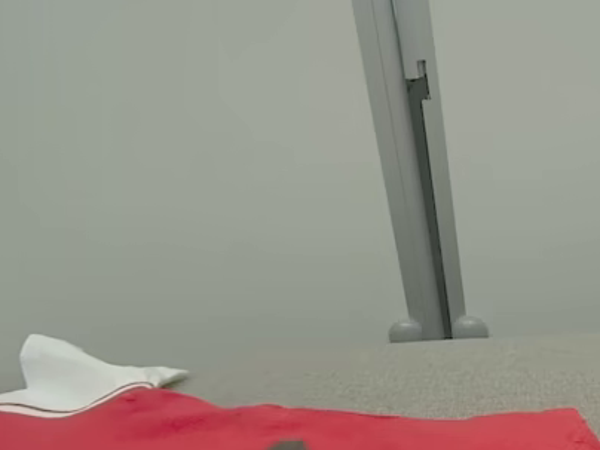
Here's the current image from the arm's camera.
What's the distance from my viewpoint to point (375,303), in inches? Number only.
32.6

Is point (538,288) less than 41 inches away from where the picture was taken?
yep

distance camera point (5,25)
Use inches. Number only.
33.2

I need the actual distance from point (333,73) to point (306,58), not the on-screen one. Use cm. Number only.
2.8

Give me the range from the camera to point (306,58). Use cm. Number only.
76.6

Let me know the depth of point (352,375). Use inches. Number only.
17.5

